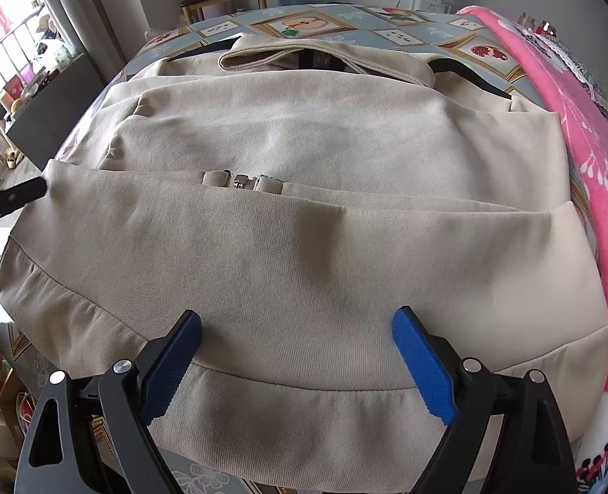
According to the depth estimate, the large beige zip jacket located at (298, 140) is 6 in from the camera.
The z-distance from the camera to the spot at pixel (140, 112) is 7 in.
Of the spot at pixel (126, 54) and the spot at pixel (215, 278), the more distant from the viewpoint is the spot at pixel (126, 54).
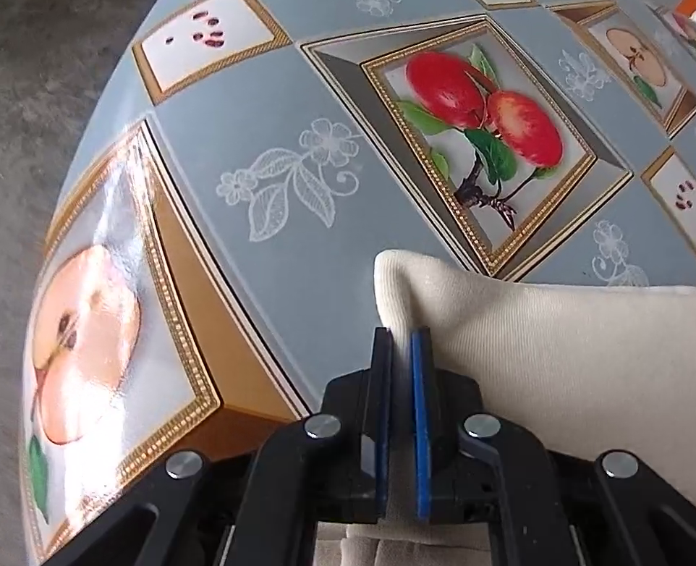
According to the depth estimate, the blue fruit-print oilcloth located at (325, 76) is 7 in from the camera.
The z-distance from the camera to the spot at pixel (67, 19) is 28 in.
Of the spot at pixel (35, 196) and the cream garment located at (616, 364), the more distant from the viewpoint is the spot at pixel (35, 196).
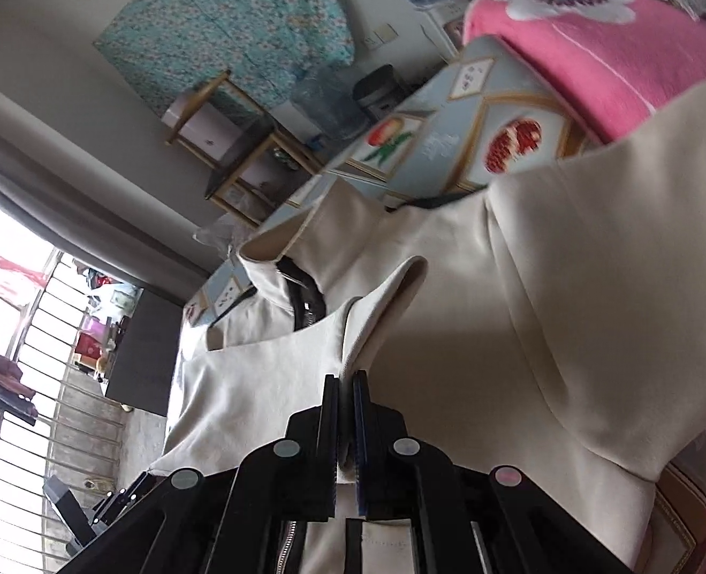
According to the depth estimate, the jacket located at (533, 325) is 6 in from the camera.
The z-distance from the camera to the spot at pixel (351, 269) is 12 in.
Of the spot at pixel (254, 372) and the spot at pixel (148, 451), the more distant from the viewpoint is the spot at pixel (148, 451).
